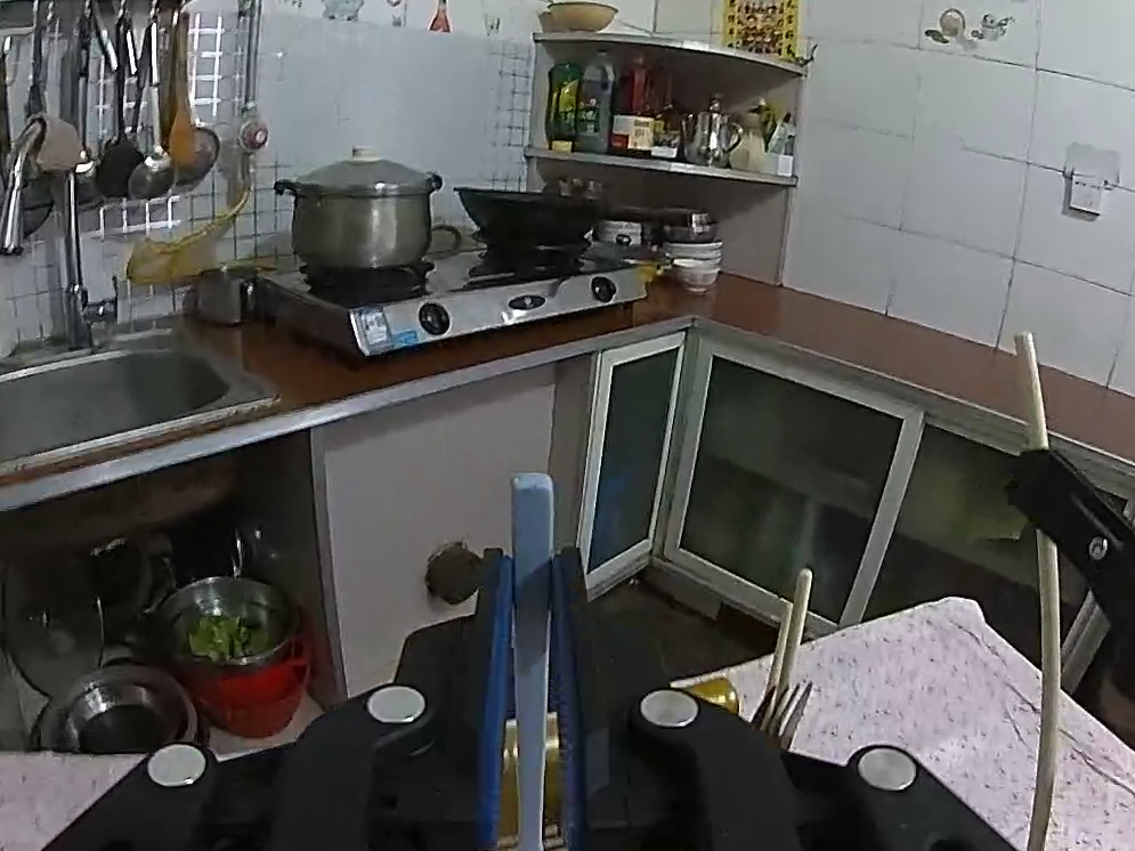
<question>Do you know how wide the pot at [367, 209] is?
1. 228 millimeters 2. 484 millimeters</question>
<answer>1</answer>
<question>Depth to the pot at [367, 209], please.
1. 3709 millimeters 2. 6864 millimeters 3. 2004 millimeters 4. 1082 millimeters</question>
<answer>4</answer>
